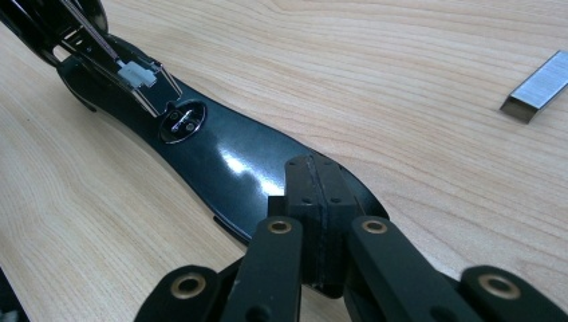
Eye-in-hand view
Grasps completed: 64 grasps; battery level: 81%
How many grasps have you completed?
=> 64 grasps
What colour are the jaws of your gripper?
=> Black
What's nearer the camera in this picture, the spot at <126, 75> or the spot at pixel <405, 243>?
=> the spot at pixel <405, 243>
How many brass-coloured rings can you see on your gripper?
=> There are four brass-coloured rings.
Which one is farther, camera-wise: the spot at pixel <216, 125> or the spot at pixel <488, 164>?
=> the spot at pixel <216, 125>
Of the spot at pixel <517, 42> and the spot at pixel <473, 153>, is the latter farther from the camera? (yes/no)
=> no
The spot at <126, 75> is how far from the spot at pixel <216, 125>?
=> about 4.7 centimeters
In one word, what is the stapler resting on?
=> Table
